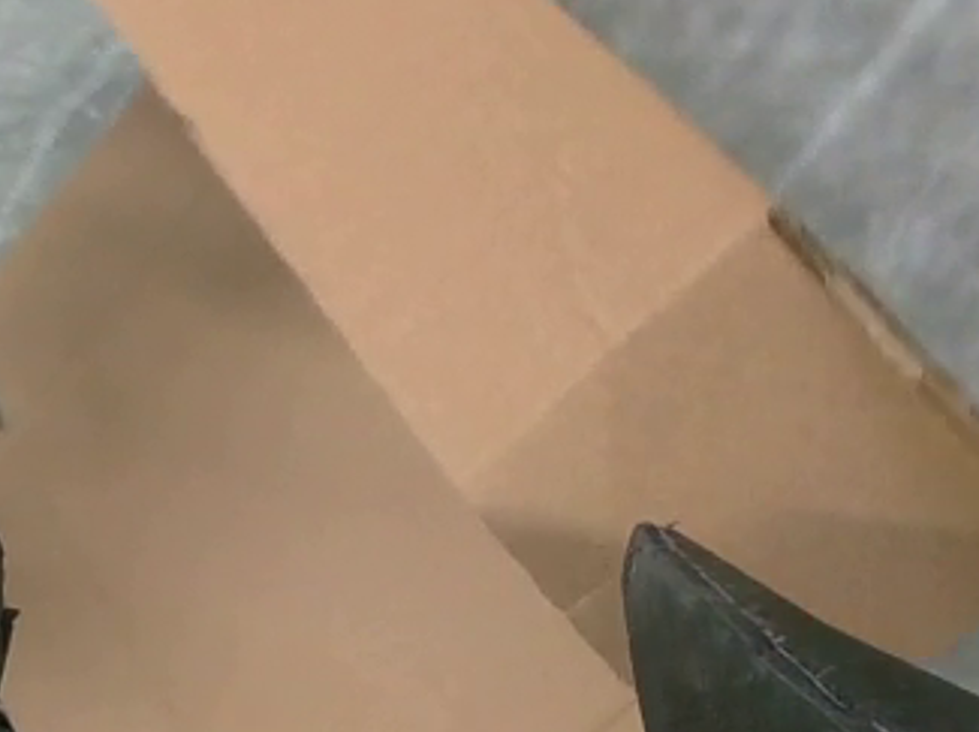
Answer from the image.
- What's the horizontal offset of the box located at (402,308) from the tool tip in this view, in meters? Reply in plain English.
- The arm's lateral step to align the jaws with the box located at (402,308) is 0.012 meters to the right.
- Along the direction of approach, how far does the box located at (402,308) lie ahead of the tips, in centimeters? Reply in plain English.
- In the pointing direction, the distance still to close between the jaws and the box located at (402,308) is 5.1 centimeters.
